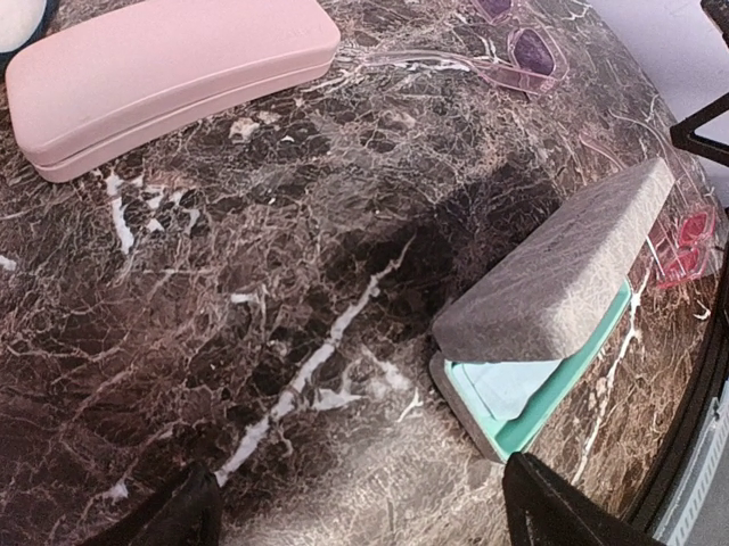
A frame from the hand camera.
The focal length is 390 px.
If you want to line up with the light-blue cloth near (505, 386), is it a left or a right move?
Right.

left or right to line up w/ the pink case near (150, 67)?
Left.

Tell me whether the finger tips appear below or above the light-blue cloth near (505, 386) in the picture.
Below.

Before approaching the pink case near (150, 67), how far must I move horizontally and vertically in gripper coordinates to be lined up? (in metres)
Left by 0.089 m; up by 0.113 m.

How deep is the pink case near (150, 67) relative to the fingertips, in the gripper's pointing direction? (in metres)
About 0.095 m.

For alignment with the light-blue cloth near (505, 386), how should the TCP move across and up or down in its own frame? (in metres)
Right by 0.072 m; down by 0.037 m.

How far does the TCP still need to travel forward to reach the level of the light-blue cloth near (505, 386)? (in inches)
About 3.2 in.

